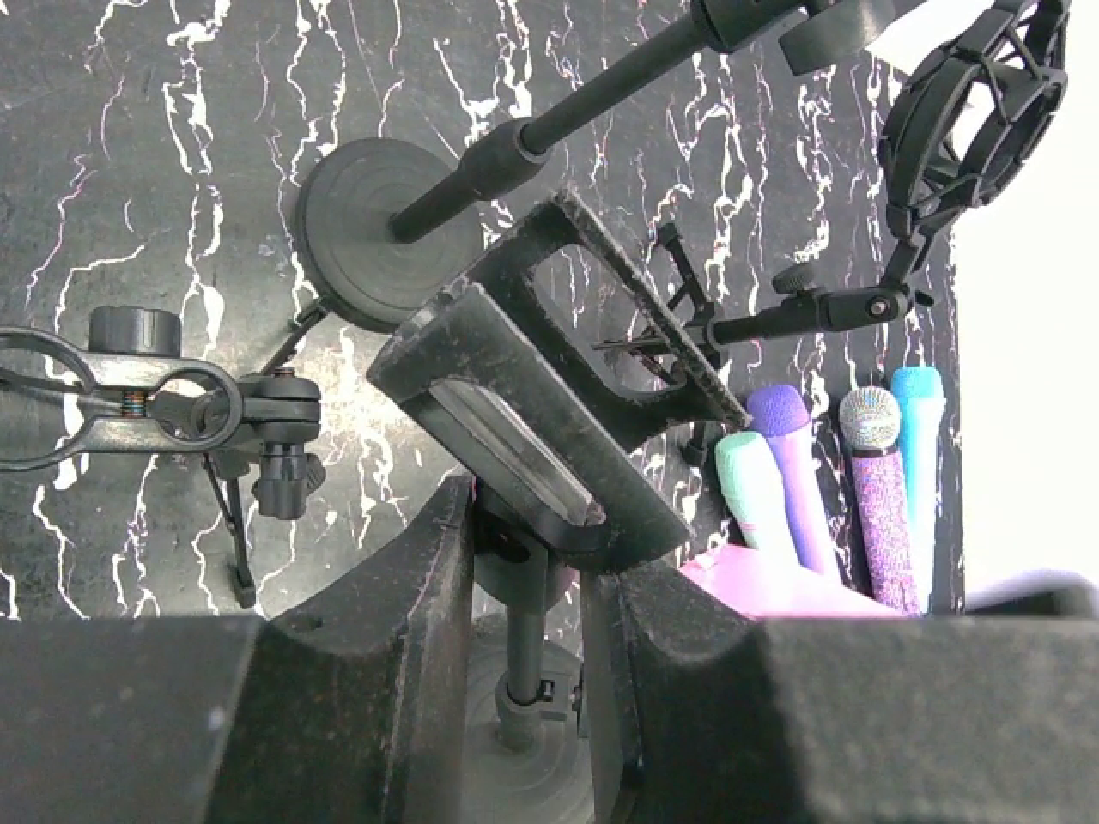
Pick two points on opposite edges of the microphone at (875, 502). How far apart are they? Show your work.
Actual span: about 4.2 cm
Edges: (857, 504), (906, 499)
Span in the image = sqrt((906 - 857)^2 + (504 - 499)^2) = 49 px
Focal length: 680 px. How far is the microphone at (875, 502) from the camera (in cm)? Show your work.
Distance = focal length * actual span / span in the image = 680 * 4.2 / 49 = 58.3 cm
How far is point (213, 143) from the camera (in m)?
0.34
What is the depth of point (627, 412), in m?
0.11
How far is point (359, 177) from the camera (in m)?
0.36
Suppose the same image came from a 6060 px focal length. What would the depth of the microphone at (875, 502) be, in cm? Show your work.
Distance = focal length * actual span / span in the image = 6060 * 4.2 / 49 = 519.4 cm
